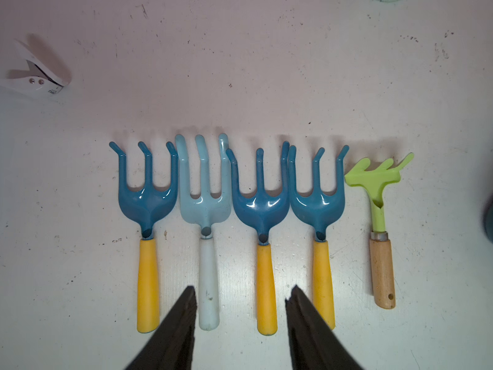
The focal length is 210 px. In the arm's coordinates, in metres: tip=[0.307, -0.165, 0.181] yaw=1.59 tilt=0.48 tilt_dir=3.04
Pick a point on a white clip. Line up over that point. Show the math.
White clip: pixel (35, 86)
Going straight down, the gripper lands at: (232, 225)
Offset right in the image: about -0.216 m
Offset up in the image: about 0.150 m
Image right, in the arm's axes = (cos(yaw), sin(yaw)) = (cos(1.59), sin(1.59)) = (-0.019, 1.000)
Image up, in the arm's axes = (-sin(yaw), cos(yaw)) = (-1.000, -0.019)
Move = offset right * image right + offset up * image up = -0.216 * (-0.019, 1.000) + 0.150 * (-1.000, -0.019) = (-0.146, -0.219) m
New position = tip + move = (0.307, -0.165) + (-0.146, -0.219) = (0.161, -0.384) m
Distance to move = sqrt((-0.146)^2 + (-0.219)^2) = 0.263 m
Lined up to begin with (within 0.02 m)? 0.263 >= 0.02, so no
